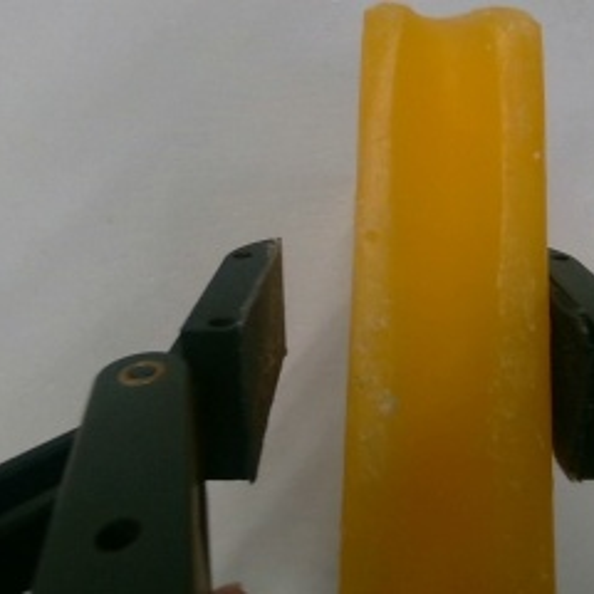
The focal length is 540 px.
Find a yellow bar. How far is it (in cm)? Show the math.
Position in the image: (446, 481)
Edges: (355, 299), (548, 299)
Size in the image = 548 - 355 = 193 px
Actual size ≈ 2.7 cm
Depth = focal length · actual size / size in the image = 540 · 2.7 / 193 = 7.6 cm
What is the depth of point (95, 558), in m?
0.048
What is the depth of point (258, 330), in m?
0.088
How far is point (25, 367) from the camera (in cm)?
14.3
